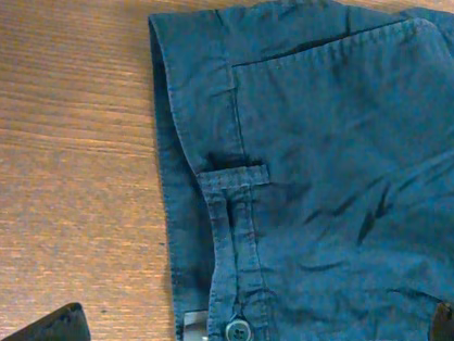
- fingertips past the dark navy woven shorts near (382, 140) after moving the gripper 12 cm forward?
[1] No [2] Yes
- 1
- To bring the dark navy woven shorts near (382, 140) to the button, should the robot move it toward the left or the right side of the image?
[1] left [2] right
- 1
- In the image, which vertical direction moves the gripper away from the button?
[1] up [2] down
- 1
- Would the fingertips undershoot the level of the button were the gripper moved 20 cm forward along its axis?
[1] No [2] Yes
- 1
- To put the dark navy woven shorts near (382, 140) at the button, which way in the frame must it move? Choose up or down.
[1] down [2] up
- 1
